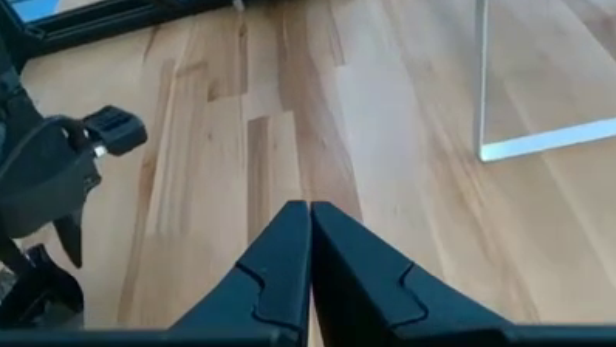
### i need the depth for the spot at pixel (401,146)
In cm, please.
40.9 cm or so.

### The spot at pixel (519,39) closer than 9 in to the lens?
nope

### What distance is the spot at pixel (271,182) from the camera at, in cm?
Estimated at 41.4 cm.

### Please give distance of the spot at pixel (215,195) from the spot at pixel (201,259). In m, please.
Around 0.060 m.

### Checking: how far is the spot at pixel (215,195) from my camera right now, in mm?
418 mm, roughly.

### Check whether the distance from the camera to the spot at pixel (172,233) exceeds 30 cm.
yep

